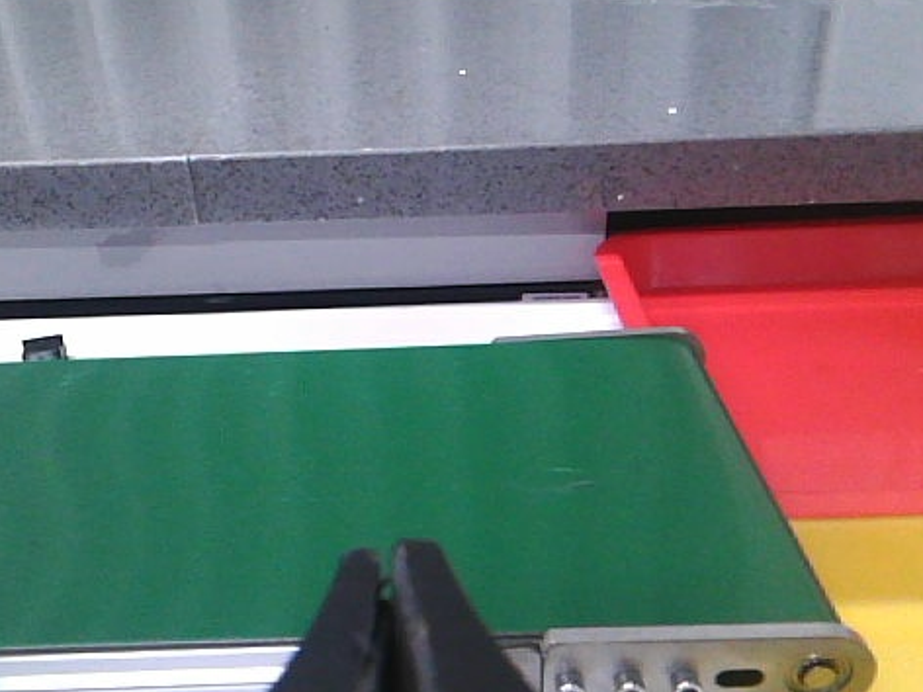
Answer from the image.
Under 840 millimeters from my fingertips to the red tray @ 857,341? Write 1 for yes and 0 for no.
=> 1
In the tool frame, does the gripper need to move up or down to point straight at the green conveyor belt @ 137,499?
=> down
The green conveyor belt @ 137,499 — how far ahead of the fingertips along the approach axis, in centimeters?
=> roughly 16.6 centimeters
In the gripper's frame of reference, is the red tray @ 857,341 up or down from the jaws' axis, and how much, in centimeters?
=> down by 9.1 centimeters
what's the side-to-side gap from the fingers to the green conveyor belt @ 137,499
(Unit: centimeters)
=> left by 8.1 centimeters
